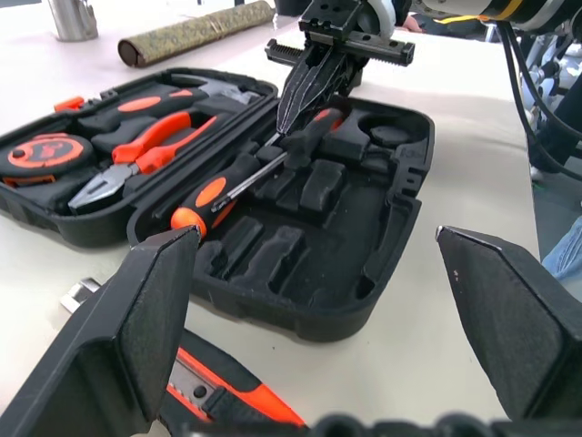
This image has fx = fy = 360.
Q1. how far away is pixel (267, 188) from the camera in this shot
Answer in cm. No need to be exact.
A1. Estimated at 24 cm.

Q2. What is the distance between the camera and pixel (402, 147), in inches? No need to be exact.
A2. Roughly 11 in.

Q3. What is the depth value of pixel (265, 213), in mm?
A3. It's about 233 mm away.

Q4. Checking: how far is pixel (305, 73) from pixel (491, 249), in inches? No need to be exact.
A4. Straight line: 8 in.

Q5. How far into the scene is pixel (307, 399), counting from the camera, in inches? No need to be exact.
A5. Looks like 6 in.

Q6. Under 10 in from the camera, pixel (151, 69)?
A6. no

